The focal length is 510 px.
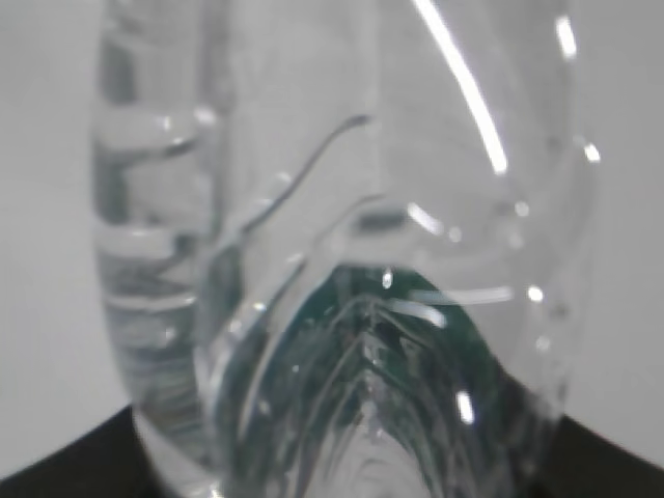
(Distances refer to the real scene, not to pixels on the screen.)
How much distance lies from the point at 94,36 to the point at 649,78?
372 mm

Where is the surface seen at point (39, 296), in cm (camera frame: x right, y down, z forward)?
(-20.9, 4.7, 36.5)

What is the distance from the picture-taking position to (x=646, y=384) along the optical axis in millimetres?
278

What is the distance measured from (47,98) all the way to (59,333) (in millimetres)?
172

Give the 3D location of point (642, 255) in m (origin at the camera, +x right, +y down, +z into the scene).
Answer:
(0.169, 0.014, 0.282)

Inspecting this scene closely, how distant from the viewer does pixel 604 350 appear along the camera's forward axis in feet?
0.972

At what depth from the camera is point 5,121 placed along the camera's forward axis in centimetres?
32.2

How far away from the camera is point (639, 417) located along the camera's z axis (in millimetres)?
281

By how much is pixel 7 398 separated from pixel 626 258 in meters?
0.402

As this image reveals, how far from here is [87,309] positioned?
1.347 ft

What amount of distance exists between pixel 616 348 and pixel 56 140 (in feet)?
1.264

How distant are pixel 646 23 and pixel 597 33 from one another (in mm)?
30

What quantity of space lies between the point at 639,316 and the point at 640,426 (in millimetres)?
60

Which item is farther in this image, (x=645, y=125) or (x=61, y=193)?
(x=61, y=193)

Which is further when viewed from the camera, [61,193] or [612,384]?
[61,193]

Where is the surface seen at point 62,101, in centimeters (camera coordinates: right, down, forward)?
(-19.2, -9.2, 36.3)

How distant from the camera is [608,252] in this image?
0.297 m

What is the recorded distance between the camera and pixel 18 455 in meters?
0.359

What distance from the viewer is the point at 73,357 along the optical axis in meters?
0.401

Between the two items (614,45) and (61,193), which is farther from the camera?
(61,193)

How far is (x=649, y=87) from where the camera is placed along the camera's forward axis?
0.278 m
